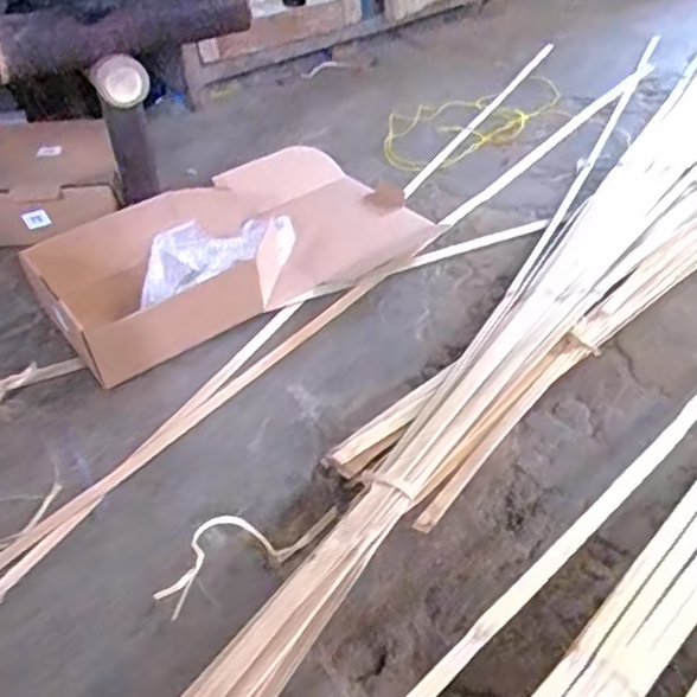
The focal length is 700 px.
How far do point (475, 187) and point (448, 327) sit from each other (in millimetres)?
385

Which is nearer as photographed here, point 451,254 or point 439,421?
point 439,421

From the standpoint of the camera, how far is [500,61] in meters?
1.616

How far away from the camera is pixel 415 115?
145.6 cm

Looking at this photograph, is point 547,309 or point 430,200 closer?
point 547,309

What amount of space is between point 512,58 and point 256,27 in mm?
588

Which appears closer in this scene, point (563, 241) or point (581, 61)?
point (563, 241)

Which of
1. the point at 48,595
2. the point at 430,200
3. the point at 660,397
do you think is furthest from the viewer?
the point at 430,200

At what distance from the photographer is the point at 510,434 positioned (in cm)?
85.7

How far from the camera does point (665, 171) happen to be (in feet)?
4.009

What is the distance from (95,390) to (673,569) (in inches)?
28.79

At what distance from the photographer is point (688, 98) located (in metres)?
1.438

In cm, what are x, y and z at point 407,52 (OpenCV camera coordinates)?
(13.9, -70.0, 166.4)

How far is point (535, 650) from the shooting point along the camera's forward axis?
681 mm

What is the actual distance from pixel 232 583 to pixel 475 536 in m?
0.267

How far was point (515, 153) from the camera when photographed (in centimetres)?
134.4

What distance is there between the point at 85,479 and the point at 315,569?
0.344 meters

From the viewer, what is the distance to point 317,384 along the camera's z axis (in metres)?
0.940

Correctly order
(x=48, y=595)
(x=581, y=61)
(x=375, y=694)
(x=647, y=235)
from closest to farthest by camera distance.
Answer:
(x=375, y=694), (x=48, y=595), (x=647, y=235), (x=581, y=61)

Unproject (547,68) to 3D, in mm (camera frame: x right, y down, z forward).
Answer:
(449, -635, 1590)

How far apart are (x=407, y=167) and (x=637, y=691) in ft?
3.224

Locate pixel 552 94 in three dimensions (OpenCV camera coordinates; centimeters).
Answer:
(43.9, -54.5, 150.7)

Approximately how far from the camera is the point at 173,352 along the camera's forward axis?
3.227ft
